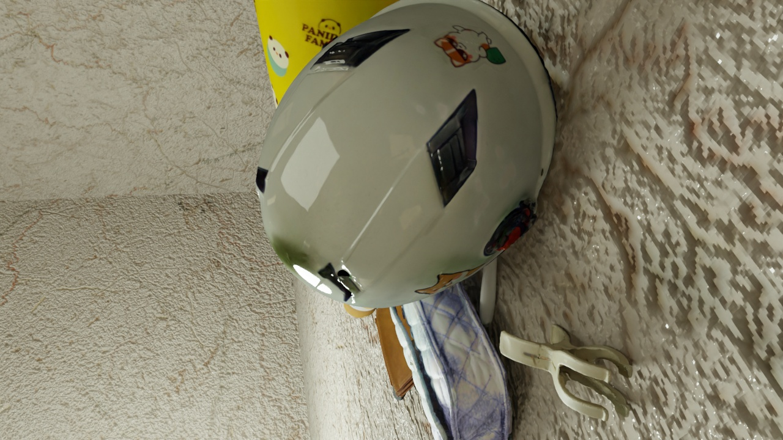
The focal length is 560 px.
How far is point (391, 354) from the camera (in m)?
0.756
